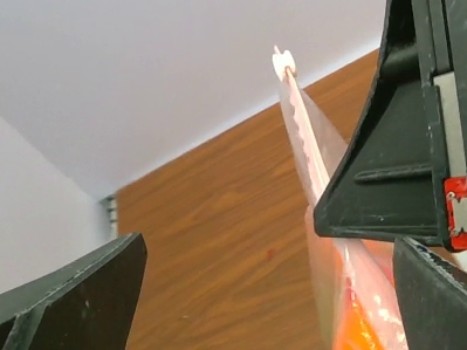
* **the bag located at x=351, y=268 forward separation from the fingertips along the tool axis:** 1.5 cm
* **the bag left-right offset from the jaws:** 3.2 cm right
